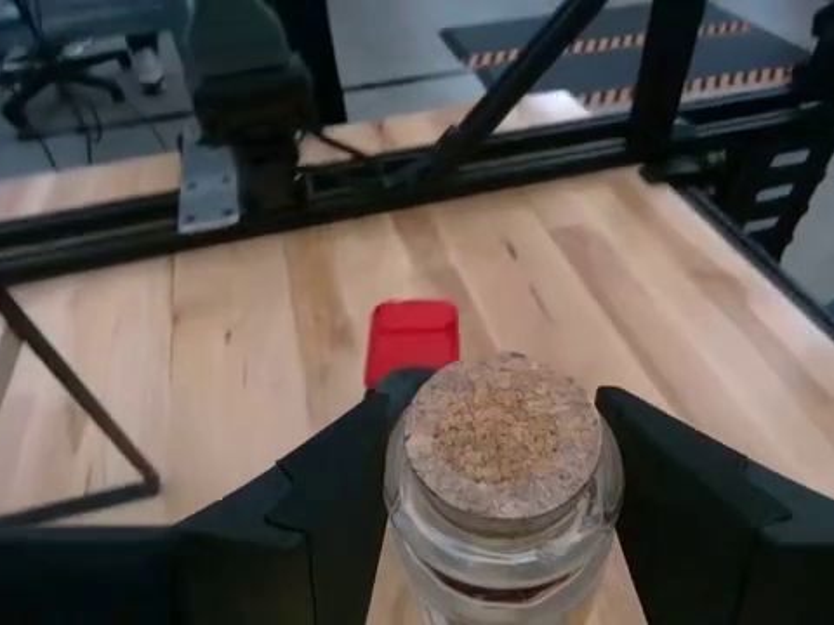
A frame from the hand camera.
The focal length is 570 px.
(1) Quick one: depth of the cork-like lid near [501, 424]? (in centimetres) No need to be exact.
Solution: 8 cm.
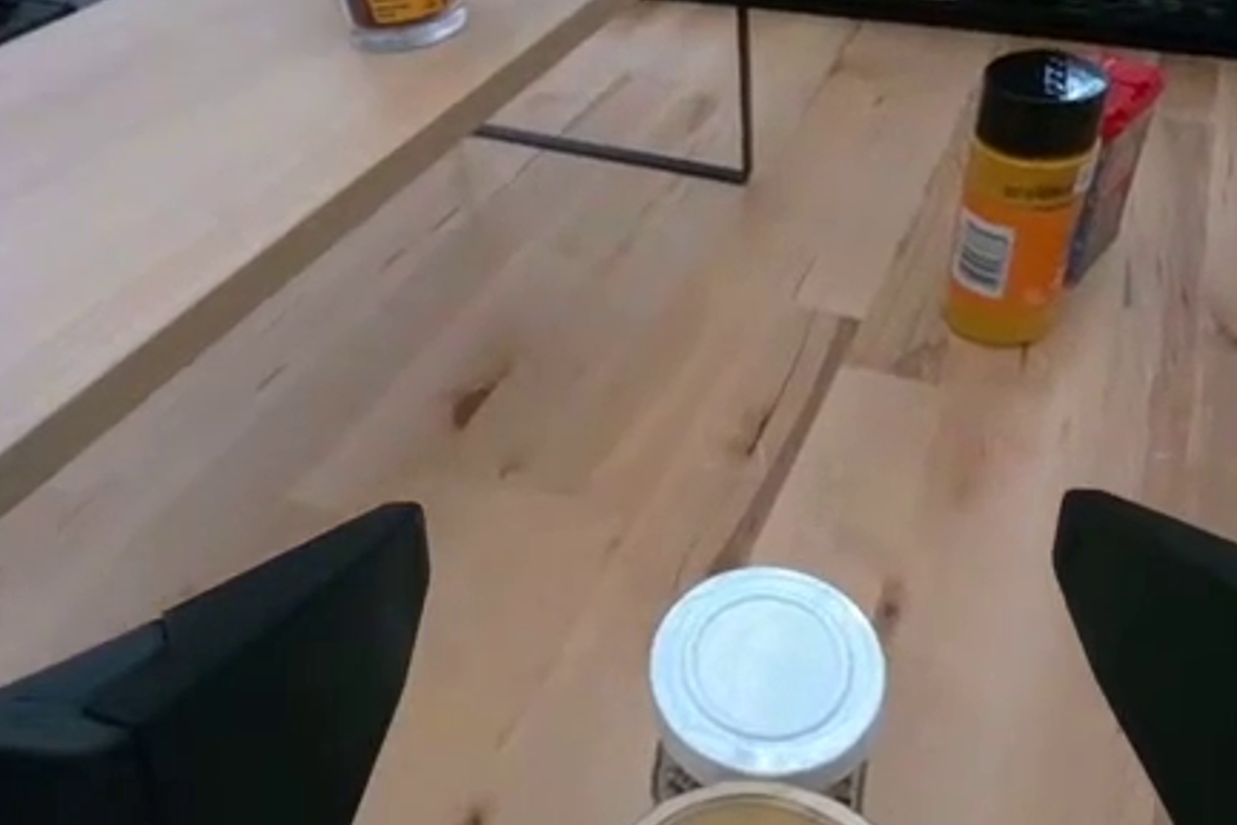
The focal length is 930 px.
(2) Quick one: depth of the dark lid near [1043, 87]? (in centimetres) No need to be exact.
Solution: 33 cm.
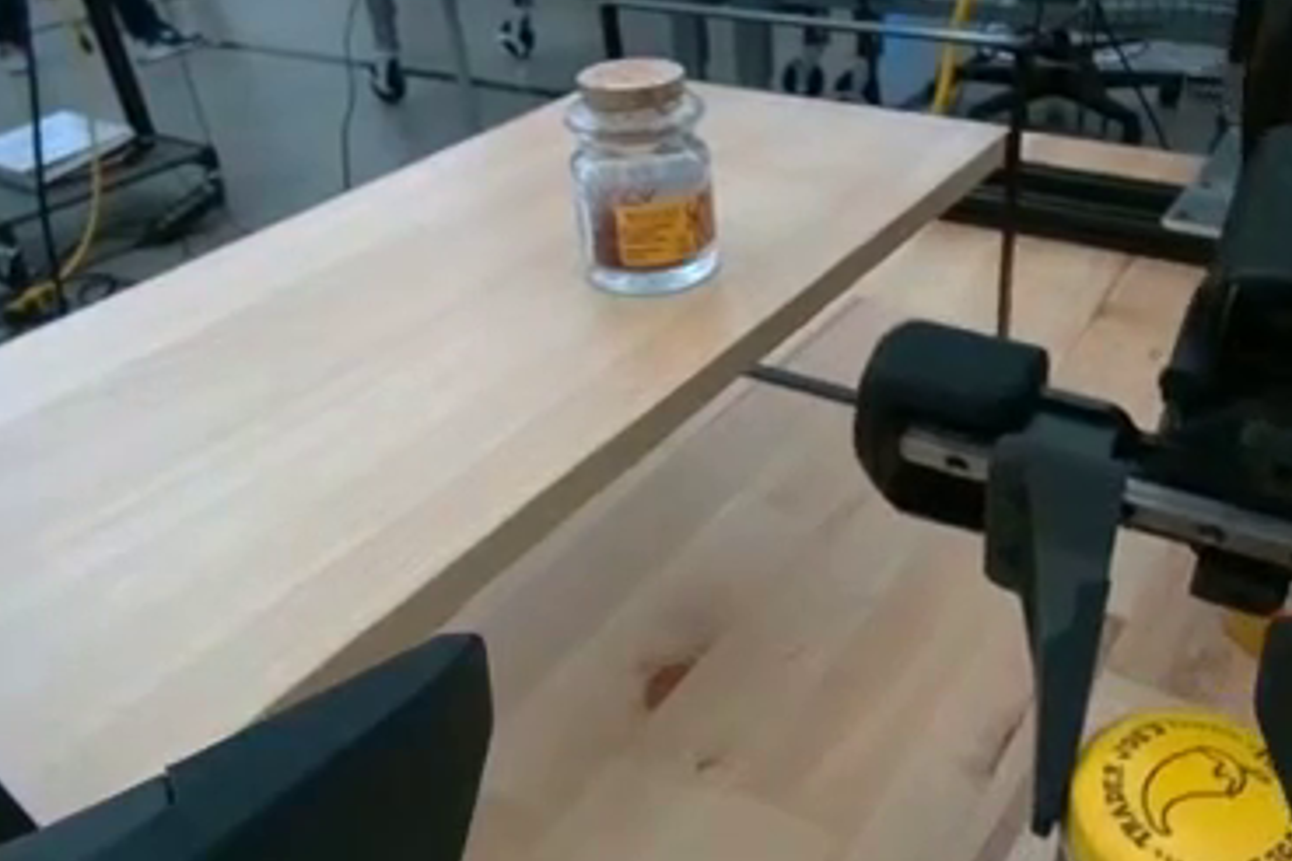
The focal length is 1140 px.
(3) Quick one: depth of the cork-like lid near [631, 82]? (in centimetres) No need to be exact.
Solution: 32 cm.
